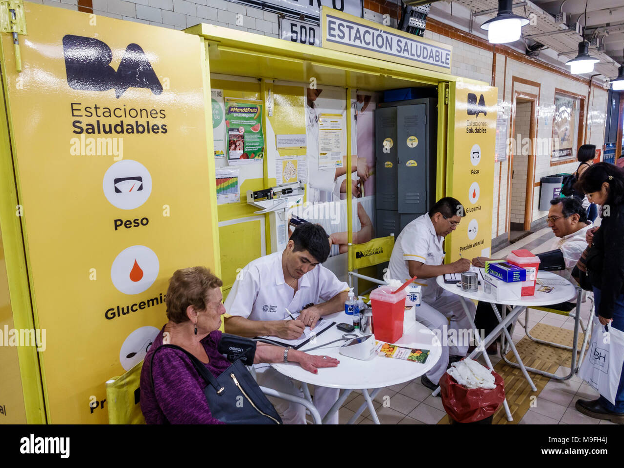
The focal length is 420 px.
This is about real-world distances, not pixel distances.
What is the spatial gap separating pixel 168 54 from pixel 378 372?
1800mm

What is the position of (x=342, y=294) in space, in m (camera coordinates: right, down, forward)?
(0.20, 0.40, 2.77)

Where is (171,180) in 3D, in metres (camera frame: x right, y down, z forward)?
(-0.67, -0.25, 2.02)

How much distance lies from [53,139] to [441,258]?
10.1ft

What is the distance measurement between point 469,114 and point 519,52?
4.24 m

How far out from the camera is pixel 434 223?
3.66 meters

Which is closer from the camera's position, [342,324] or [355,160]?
[342,324]

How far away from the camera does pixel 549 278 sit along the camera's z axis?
3.46 metres

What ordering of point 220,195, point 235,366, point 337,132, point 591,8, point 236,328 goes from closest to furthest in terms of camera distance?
point 235,366, point 236,328, point 220,195, point 337,132, point 591,8

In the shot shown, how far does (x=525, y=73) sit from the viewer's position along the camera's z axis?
7.90 metres

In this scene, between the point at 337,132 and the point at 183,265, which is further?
the point at 337,132

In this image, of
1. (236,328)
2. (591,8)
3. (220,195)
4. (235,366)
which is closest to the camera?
(235,366)

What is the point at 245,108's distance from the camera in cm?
360

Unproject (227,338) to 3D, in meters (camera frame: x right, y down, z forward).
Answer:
(-0.41, 0.51, 2.04)

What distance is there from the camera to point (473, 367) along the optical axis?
2.71 m

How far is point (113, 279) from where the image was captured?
72.2 inches

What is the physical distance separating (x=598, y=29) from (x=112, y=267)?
9.64m

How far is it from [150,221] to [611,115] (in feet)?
56.5

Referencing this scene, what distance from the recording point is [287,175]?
4.05 metres

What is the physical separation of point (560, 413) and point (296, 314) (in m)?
2.14

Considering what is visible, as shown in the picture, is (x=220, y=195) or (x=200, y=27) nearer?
(x=200, y=27)

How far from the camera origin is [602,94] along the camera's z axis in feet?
43.6

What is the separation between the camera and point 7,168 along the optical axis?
5.09 feet
